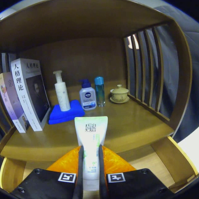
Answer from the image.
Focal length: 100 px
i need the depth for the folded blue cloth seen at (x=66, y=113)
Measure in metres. It's roughly 0.342 m from the lens.
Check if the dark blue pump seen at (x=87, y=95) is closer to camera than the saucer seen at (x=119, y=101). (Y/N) Y.
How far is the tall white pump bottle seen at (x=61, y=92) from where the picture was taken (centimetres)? Estimated at 35.8 cm.
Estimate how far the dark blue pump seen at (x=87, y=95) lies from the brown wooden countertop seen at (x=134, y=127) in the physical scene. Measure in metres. I get 0.214 m.
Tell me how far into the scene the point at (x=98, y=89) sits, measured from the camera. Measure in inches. Its depth is about 15.8 in.
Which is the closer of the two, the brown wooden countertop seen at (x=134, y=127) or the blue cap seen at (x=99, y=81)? The brown wooden countertop is nearer.
